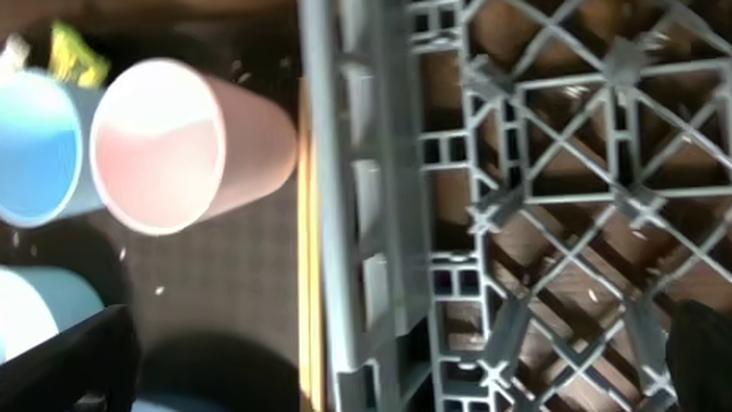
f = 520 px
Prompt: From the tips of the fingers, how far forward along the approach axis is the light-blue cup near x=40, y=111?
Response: 19.0 cm more.

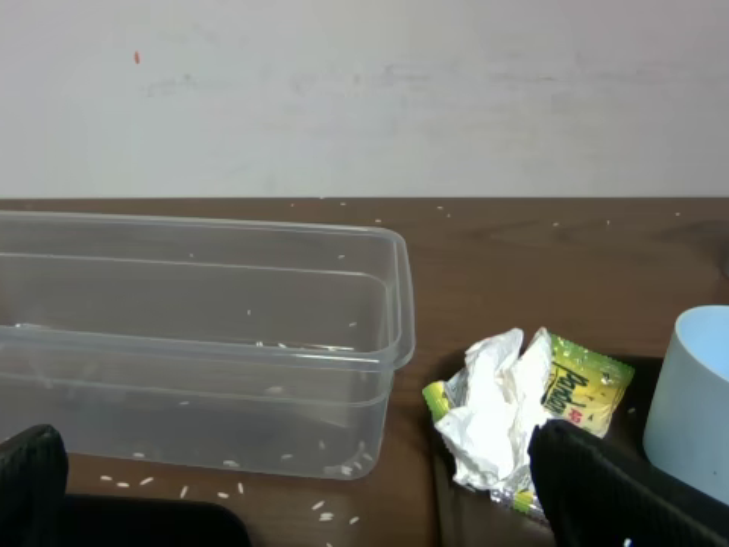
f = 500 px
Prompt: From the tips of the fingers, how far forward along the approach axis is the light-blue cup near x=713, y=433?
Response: 10.4 cm more.

